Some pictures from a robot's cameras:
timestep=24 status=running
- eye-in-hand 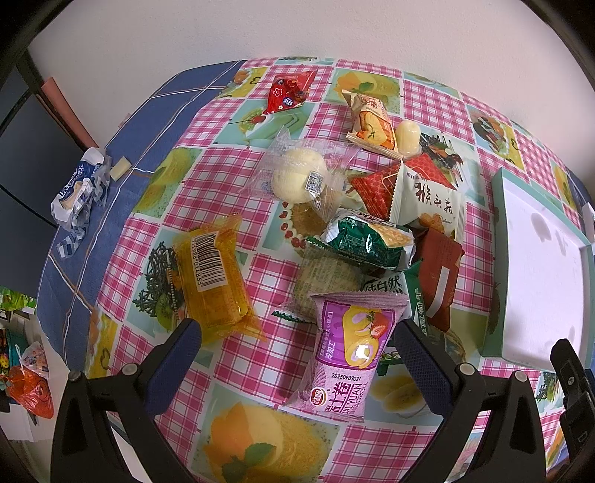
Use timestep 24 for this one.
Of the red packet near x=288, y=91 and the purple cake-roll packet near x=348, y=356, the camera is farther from the red packet.
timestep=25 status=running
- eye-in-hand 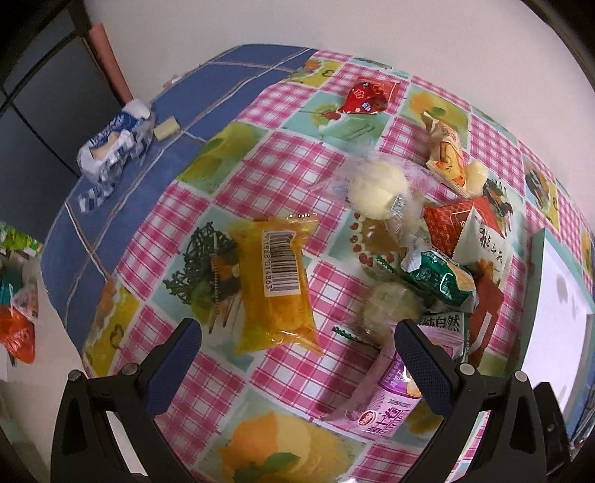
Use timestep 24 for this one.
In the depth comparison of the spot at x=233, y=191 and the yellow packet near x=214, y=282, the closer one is the yellow packet near x=214, y=282.
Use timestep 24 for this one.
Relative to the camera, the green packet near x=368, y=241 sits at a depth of 0.15 m.
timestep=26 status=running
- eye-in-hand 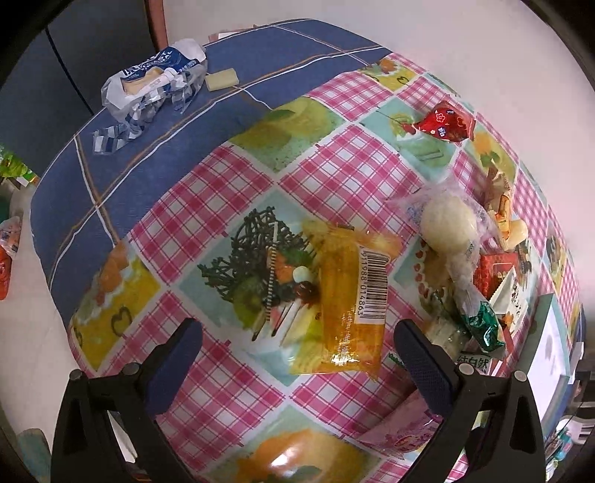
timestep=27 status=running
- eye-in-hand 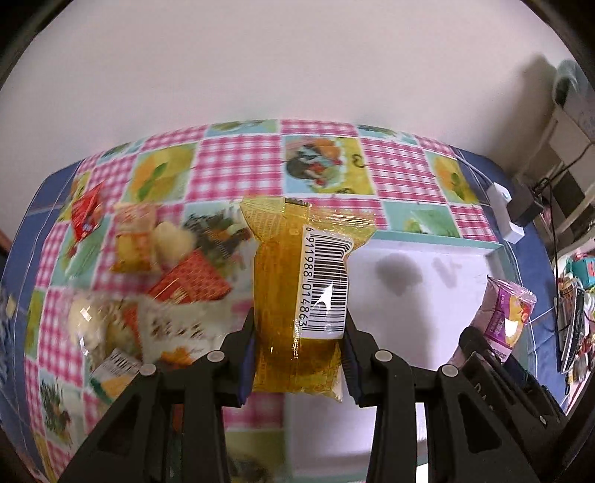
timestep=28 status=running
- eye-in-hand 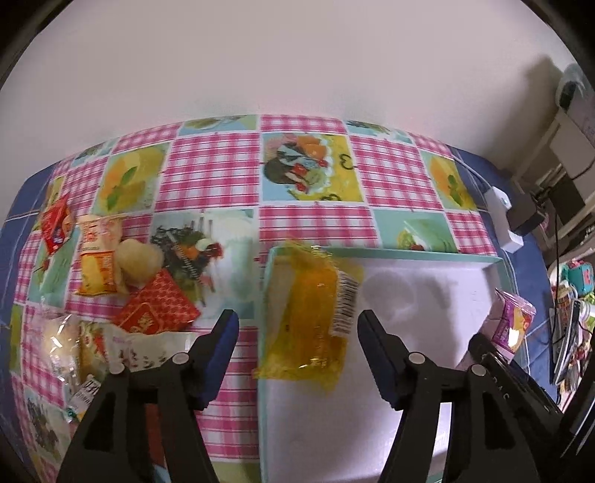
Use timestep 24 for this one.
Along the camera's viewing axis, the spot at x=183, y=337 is 0.08 m out.
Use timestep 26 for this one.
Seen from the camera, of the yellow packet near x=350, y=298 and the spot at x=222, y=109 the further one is the spot at x=222, y=109.
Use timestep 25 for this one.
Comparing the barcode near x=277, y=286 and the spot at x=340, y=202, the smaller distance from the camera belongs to the barcode near x=277, y=286.
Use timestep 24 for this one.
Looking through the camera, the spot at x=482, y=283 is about 0.17 m away.
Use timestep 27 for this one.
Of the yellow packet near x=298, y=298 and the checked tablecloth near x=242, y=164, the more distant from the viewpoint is the checked tablecloth.
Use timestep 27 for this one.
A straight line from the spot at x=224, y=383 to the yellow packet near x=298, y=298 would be 0.04 m long.
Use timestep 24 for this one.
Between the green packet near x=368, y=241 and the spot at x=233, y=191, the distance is 0.16 m.
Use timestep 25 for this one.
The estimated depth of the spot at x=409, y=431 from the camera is 0.14 m.
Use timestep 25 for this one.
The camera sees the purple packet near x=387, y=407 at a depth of 0.12 m.
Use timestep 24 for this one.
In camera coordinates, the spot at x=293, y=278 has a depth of 0.19 m.
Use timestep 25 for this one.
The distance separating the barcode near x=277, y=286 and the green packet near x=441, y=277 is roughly 0.11 m.
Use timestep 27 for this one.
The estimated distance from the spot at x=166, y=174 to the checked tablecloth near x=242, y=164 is 0.11 m.
